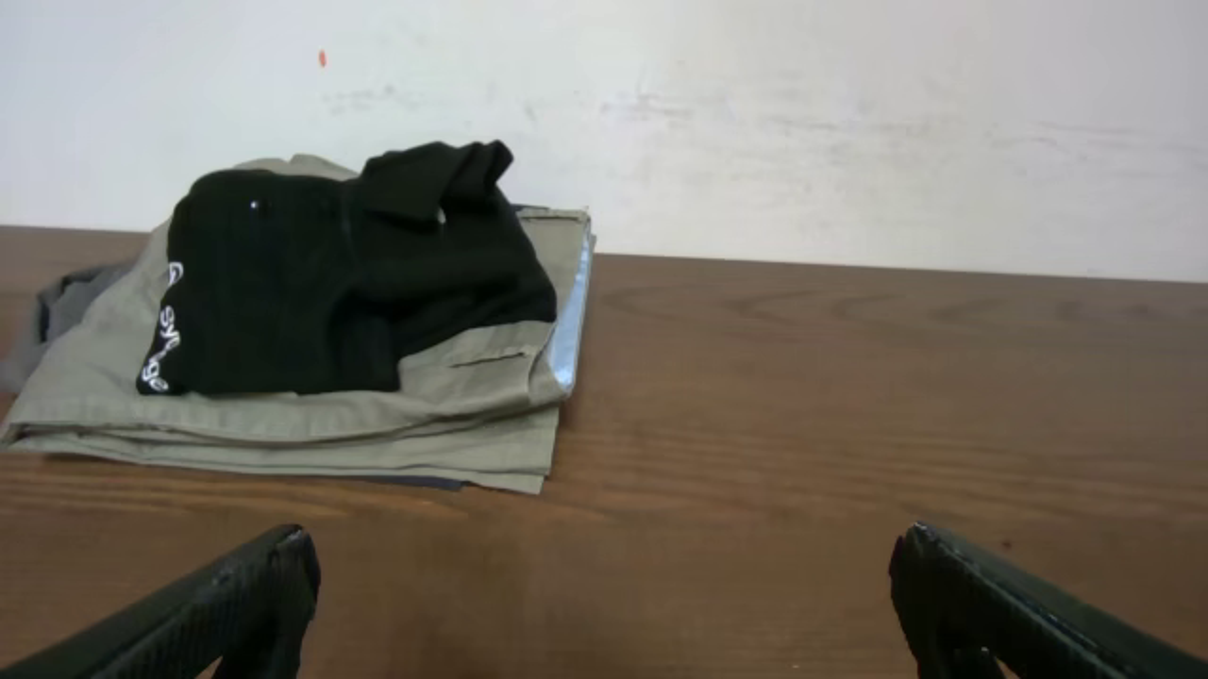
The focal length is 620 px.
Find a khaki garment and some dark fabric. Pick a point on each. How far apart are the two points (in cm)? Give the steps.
Khaki garment: pixel (480, 395), depth ≈ 31.8 cm
Dark fabric: pixel (333, 274), depth ≈ 33.6 cm
Offset in the image plane ≈ 10.7 cm
Depth offset = 33.6 - 31.8 = 1.8 cm
Total distance = sqrt(offset in the image plane^2 + depth offset^2) = sqrt(10.7^2 + 1.8^2) = 10.9 cm
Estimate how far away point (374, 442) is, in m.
0.322
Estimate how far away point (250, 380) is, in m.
0.316
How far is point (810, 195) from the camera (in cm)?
58.7
